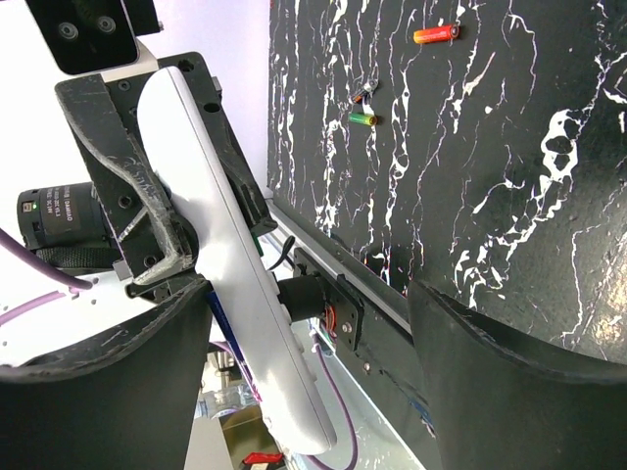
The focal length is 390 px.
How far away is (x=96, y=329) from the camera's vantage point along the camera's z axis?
0.34 meters

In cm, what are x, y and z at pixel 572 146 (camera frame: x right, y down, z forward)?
(15.7, -5.7, 23.3)

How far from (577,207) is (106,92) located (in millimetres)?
270

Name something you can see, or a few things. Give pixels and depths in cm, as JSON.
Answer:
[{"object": "tabletop", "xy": [550, 196], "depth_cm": 25.1}]

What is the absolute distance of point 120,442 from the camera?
75mm

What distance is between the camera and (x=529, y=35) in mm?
248

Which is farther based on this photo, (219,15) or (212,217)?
(219,15)

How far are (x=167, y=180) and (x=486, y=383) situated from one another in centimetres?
11.2

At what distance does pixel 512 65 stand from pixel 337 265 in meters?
0.33

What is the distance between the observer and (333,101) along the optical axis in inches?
18.96

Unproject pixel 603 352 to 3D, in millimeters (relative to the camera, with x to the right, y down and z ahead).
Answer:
(176, 70, 233)

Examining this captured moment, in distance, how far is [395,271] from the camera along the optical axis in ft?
1.36

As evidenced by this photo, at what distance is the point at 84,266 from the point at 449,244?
0.934ft

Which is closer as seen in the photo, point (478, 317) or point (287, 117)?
point (478, 317)

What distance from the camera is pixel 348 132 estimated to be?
1.517 feet

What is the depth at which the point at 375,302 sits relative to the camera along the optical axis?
46.5 centimetres

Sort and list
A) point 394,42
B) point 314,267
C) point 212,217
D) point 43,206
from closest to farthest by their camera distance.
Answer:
1. point 212,217
2. point 43,206
3. point 394,42
4. point 314,267

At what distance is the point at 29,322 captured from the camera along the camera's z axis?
333mm
